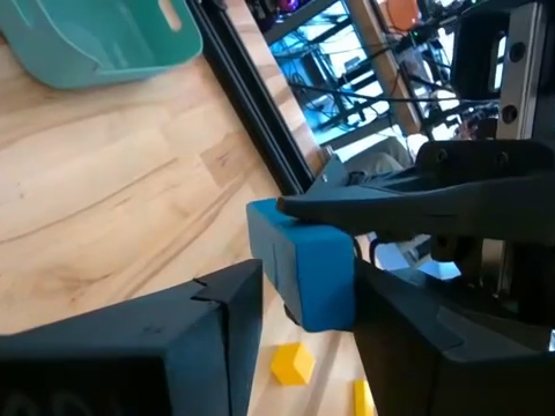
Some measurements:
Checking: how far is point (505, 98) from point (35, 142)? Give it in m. 0.276 m.
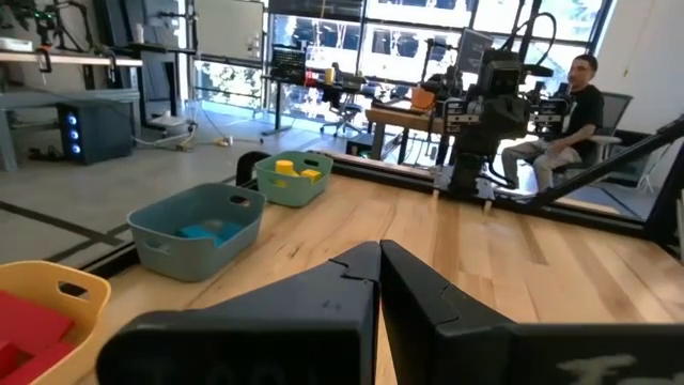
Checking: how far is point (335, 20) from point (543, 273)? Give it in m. 4.419 m.
